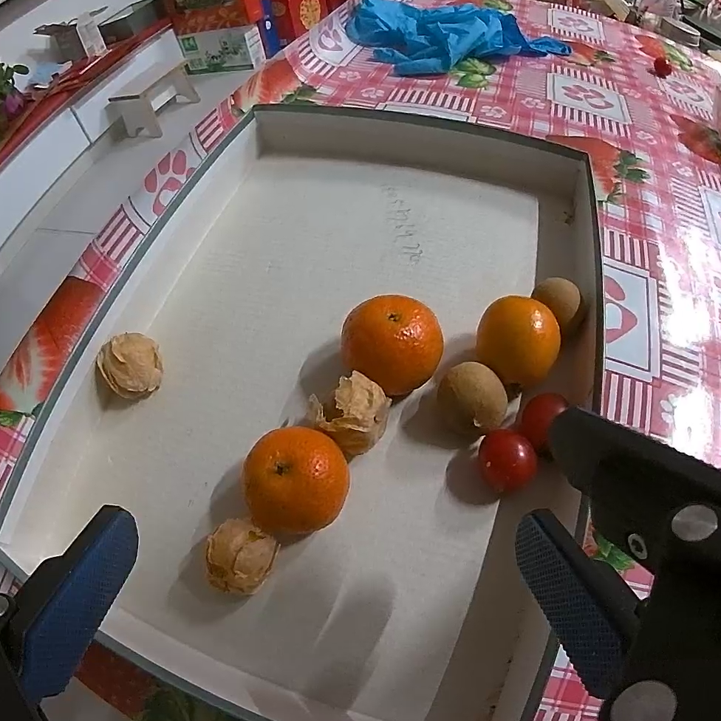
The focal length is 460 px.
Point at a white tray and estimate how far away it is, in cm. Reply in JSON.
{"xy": [394, 638], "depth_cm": 14.2}
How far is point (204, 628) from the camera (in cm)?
15.1
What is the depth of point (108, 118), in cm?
131.0
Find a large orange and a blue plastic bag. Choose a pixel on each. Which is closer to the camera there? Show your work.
Large orange: pixel (391, 338), depth ≈ 16.0 cm
Blue plastic bag: pixel (423, 41), depth ≈ 32.2 cm
Depths: 16.0 < 32.2
Closer: large orange
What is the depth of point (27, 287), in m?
1.086
